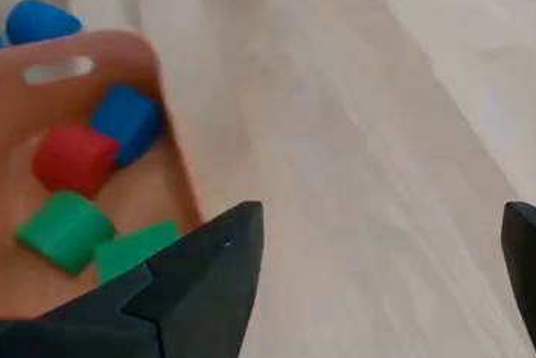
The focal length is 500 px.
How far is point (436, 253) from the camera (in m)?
0.268
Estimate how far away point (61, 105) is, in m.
0.277
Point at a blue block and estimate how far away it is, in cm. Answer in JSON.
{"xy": [128, 116], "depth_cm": 27.0}
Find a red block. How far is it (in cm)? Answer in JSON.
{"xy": [76, 156], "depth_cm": 24.8}
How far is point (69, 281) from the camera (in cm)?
23.7
